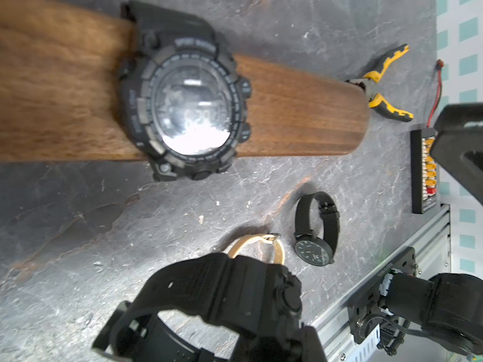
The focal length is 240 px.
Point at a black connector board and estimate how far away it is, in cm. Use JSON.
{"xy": [422, 174], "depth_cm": 42.6}
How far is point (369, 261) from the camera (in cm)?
36.8
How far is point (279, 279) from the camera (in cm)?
9.5
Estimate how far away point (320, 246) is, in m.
0.241
